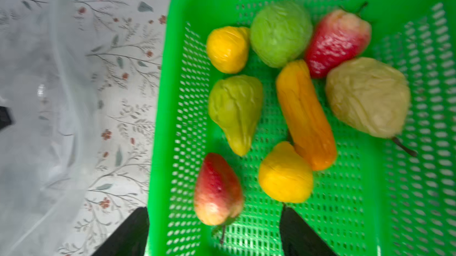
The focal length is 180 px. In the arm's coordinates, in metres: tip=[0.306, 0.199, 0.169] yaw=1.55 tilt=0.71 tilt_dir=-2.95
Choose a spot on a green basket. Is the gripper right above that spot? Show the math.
Green basket: at (430, 180)
Going straight down, the gripper lands at: (231, 185)
Error right in the picture ≈ 0.176 m
Error up in the picture ≈ 0.009 m
Picture right, in the arm's axes = (cos(yaw), sin(yaw)) = (cos(1.55), sin(1.55)) = (0.021, 1.000)
Picture up, in the arm's axes = (-sin(yaw), cos(yaw)) = (-1.000, 0.021)
Move = error right × picture right + error up × picture up = 0.176 × (0.021, 1.000) + 0.009 × (-1.000, 0.021) = (-0.005, 0.176) m
Goal = tip + move = (0.306, 0.199) + (-0.005, 0.176) = (0.301, 0.375) m
Distance to move = √((-0.005)² + 0.176²) = 0.176 m
Lined up (within 0.02 m)? 0.176 ≥ 0.02, so no
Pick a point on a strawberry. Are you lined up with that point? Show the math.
Strawberry: at (217, 188)
Going straight down, the gripper lands at: (231, 185)
Error right in the picture ≈ -0.013 m
Error up in the picture ≈ -0.002 m
Picture right, in the arm's axes = (cos(yaw), sin(yaw)) = (cos(1.55), sin(1.55)) = (0.021, 1.000)
Picture up, in the arm's axes = (-sin(yaw), cos(yaw)) = (-1.000, 0.021)
Move = error right × picture right + error up × picture up = -0.013 × (0.021, 1.000) + (-0.002) × (-1.000, 0.021) = (0.002, -0.013) m
Goal = tip + move = (0.306, 0.199) + (0.002, -0.013) = (0.308, 0.186) m
Distance to move = √(0.002² + (-0.013)²) = 0.013 m
Lined up (within 0.02 m)? 0.013 < 0.02, so yes
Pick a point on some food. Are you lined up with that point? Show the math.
Food: at (304, 115)
Going straight down, the gripper lands at: (231, 185)
Error right in the picture ≈ 0.083 m
Error up in the picture ≈ 0.069 m
Picture right, in the arm's axes = (cos(yaw), sin(yaw)) = (cos(1.55), sin(1.55)) = (0.021, 1.000)
Picture up, in the arm's axes = (-sin(yaw), cos(yaw)) = (-1.000, 0.021)
Move = error right × picture right + error up × picture up = 0.083 × (0.021, 1.000) + 0.069 × (-1.000, 0.021) = (-0.067, 0.084) m
Goal = tip + move = (0.306, 0.199) + (-0.067, 0.084) = (0.239, 0.283) m
Distance to move = √((-0.067)² + 0.084²) = 0.107 m
Lined up (within 0.02 m)? 0.107 ≥ 0.02, so no
